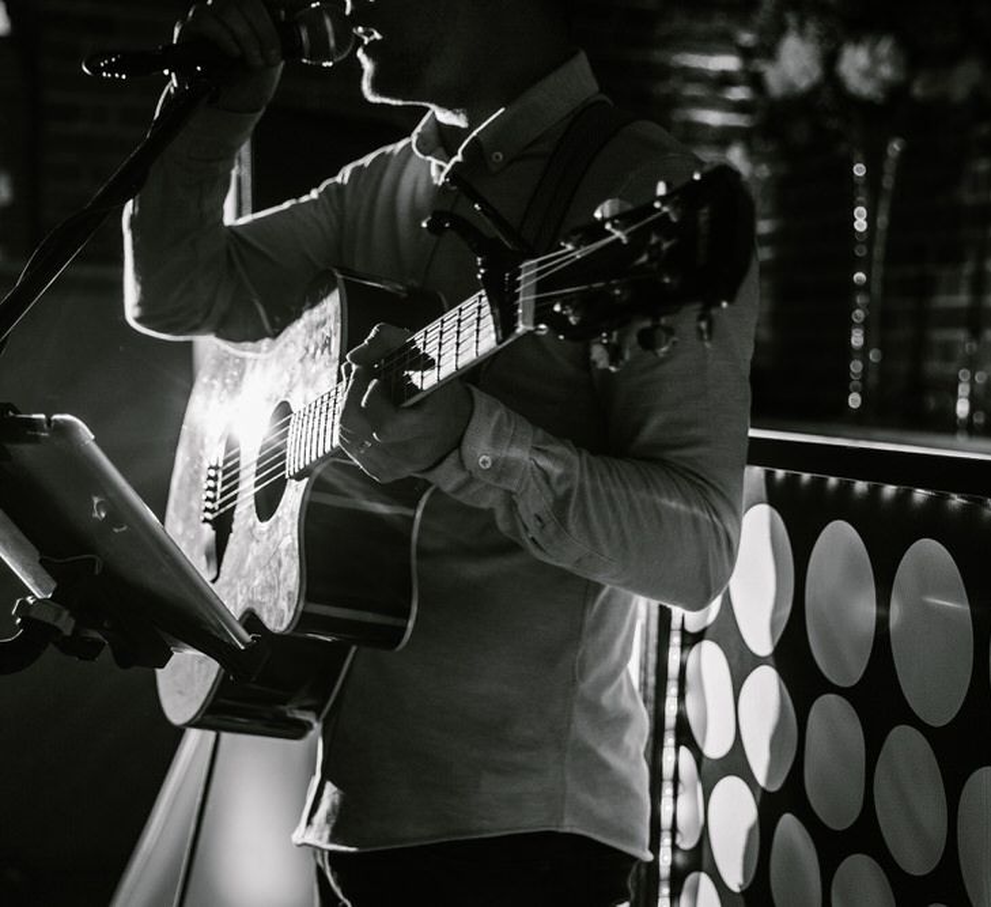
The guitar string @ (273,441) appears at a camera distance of 6.6 ft.
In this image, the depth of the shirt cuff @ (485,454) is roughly 5.5 ft.
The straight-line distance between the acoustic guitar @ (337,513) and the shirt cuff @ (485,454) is 0.9 ft.
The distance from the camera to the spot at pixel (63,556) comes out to 5.7 ft.
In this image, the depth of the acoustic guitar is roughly 6.2 ft.
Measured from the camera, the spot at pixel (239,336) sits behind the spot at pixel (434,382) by 1.9 ft.
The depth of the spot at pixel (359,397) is 5.5 ft.
